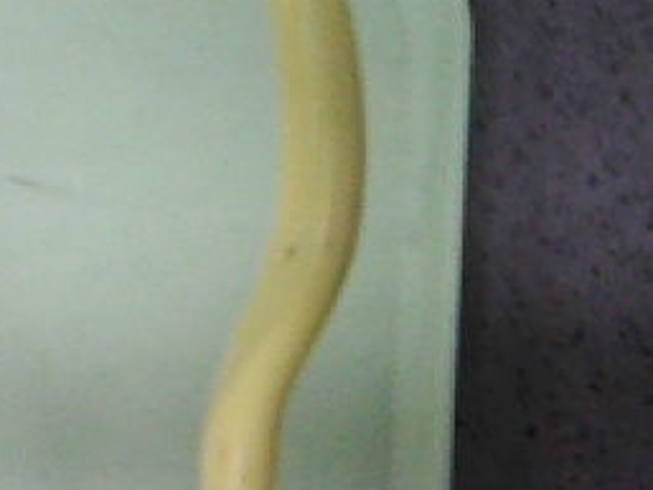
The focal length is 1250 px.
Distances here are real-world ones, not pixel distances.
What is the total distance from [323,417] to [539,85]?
0.257ft

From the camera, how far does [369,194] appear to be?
0.792 ft

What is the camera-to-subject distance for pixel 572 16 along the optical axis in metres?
0.257

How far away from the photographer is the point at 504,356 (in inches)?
9.60

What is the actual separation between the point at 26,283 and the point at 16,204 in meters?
0.015

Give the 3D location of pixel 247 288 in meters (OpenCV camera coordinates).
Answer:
(-0.015, 0.008, 0.236)

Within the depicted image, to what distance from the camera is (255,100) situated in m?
0.242

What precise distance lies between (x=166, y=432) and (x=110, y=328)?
2.2 cm

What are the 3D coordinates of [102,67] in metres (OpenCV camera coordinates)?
(-0.043, -0.034, 0.240)

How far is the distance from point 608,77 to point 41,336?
0.121 metres

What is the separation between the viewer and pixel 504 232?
9.76 inches

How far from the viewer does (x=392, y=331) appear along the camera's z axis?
239 millimetres

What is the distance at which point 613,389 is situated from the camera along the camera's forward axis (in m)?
0.246

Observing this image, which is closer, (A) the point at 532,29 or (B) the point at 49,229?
(B) the point at 49,229

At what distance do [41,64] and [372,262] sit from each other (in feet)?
0.240

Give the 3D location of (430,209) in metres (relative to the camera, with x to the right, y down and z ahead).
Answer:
(0.019, -0.007, 0.239)

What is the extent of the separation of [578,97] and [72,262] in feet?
0.341

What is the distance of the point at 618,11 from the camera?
0.848 feet

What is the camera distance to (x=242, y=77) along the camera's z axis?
0.797ft
